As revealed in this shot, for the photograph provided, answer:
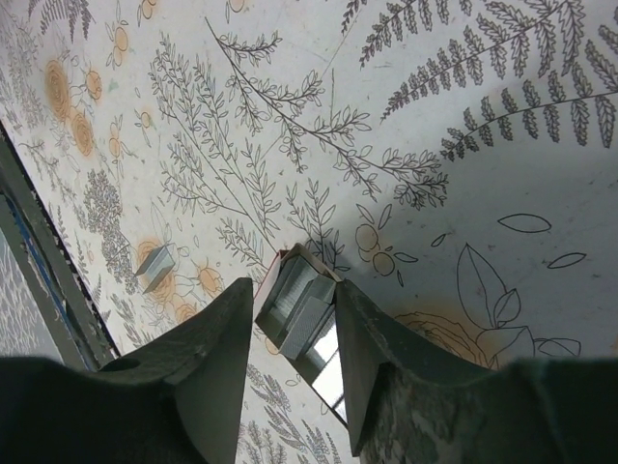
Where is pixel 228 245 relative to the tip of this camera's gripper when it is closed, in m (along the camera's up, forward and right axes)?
(0.014, 0.044, -0.032)

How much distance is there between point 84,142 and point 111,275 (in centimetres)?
9.2

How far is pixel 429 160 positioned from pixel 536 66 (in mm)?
35

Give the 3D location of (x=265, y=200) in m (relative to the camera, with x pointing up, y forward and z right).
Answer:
(0.013, 0.171, -0.018)

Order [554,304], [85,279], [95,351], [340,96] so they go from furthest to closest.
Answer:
1. [95,351]
2. [85,279]
3. [340,96]
4. [554,304]

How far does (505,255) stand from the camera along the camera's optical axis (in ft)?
0.378

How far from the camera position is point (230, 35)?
0.532ft

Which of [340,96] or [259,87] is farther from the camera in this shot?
[259,87]

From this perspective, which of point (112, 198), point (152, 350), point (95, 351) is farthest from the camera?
point (95, 351)

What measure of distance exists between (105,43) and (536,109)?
218 mm

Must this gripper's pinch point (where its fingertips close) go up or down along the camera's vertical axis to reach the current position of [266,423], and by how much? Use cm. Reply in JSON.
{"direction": "down", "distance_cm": 7.6}

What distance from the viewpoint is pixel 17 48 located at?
1.000 ft

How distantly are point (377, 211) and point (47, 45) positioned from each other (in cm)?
26.2

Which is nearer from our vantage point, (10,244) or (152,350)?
(152,350)

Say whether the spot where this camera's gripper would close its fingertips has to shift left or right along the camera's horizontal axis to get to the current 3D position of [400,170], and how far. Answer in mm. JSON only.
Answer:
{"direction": "right", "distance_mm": 34}

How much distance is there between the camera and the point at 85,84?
249mm

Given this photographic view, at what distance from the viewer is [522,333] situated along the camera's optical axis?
0.117m

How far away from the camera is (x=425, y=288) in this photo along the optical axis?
0.437 ft

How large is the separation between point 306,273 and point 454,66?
0.088 metres

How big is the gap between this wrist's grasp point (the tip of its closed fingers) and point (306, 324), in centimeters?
2.0

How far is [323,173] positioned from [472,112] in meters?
0.054

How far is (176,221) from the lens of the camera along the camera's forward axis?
0.715 feet

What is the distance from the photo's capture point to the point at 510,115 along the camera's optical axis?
0.350ft

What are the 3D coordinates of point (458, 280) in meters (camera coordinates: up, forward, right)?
(-0.015, 0.126, 0.044)

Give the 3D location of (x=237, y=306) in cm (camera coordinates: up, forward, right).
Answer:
(-2.0, 11.2, -1.9)

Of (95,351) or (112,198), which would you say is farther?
(95,351)

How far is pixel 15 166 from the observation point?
37.1 cm
